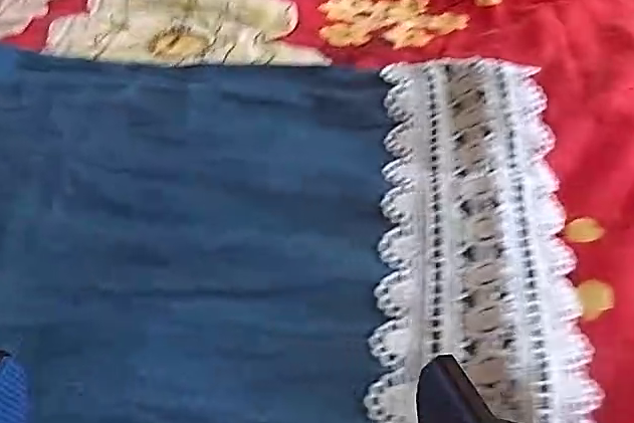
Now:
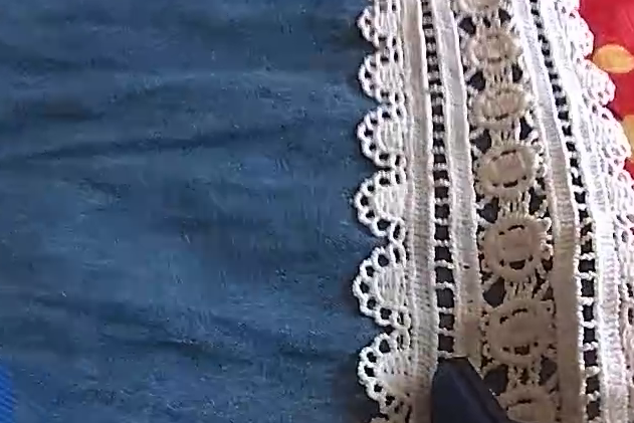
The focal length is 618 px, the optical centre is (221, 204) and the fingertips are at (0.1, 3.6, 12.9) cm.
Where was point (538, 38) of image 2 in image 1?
[519, 221]
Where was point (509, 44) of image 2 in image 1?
[496, 227]
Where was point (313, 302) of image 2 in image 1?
[332, 410]
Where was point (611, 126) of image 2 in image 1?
[568, 292]
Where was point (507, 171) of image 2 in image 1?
[487, 321]
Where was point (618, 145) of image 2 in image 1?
[572, 307]
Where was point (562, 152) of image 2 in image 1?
[527, 311]
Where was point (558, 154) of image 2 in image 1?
[524, 312]
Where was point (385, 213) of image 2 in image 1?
[392, 349]
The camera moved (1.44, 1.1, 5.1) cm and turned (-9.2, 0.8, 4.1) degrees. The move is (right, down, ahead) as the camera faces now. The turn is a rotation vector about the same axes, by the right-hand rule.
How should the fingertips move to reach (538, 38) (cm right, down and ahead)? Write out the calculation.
Same point in image 1: (519, 221)
Lens distortion: too large to triangulate
Estimated depth ≈ 14.5 cm
Right of the camera ≈ 8.5 cm
Down from the camera ≈ -4.4 cm
From the fingertips = (right, down, depth) − fingertips = (8.5, -4.4, 14.5) − (0.1, 3.6, 12.9) = (8.4, -8.0, 1.6) cm
Would the fingertips close on that exact spot? no
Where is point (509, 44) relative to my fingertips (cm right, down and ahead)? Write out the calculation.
Same point in image 1: (496, 227)
Lens distortion: too large to triangulate
Estimated depth ≈ 14.4 cm
Right of the camera ≈ 7.5 cm
Down from the camera ≈ -4.1 cm
From the fingertips = (right, down, depth) − fingertips = (7.5, -4.1, 14.4) − (0.1, 3.6, 12.9) = (7.4, -7.7, 1.5) cm
Would the fingertips close on that exact spot? no
